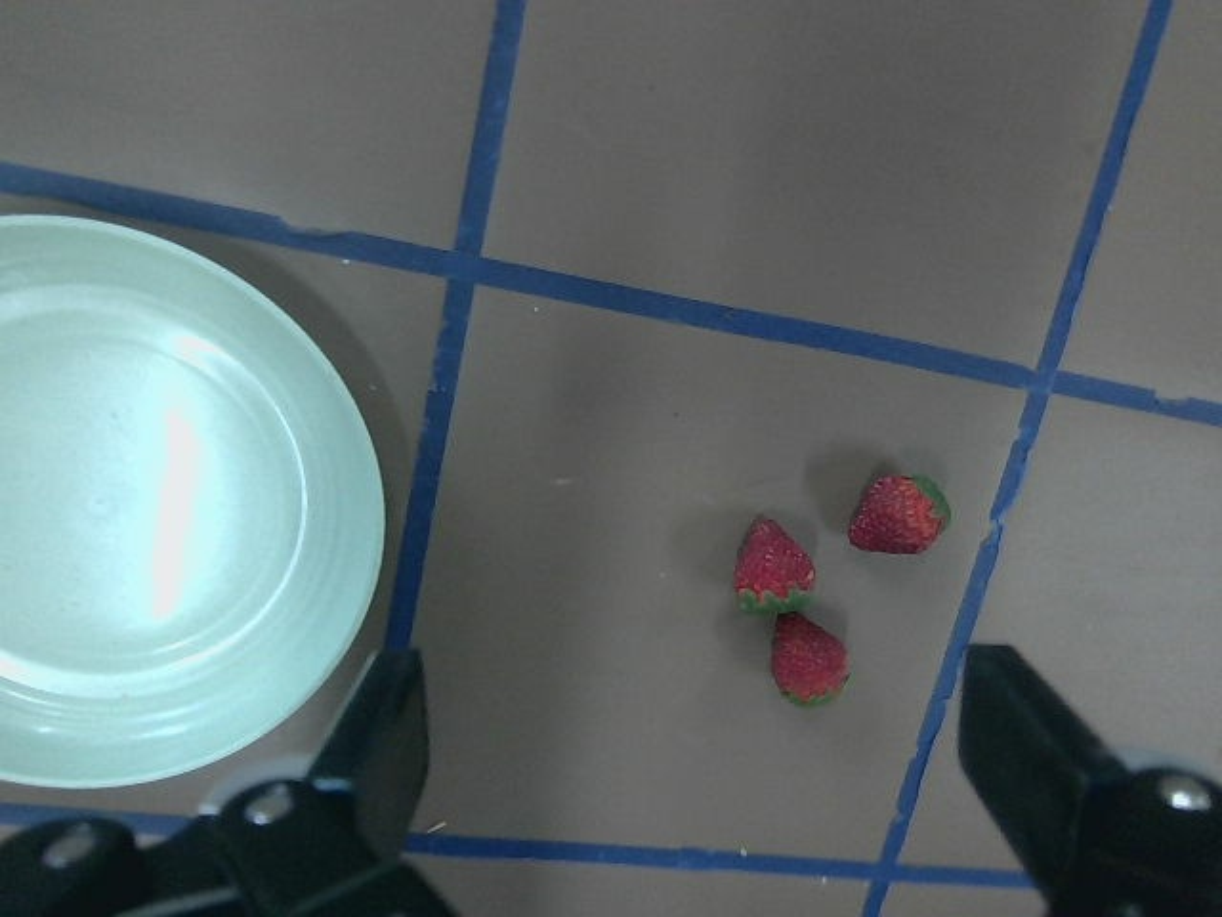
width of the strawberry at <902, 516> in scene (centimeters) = 3.5
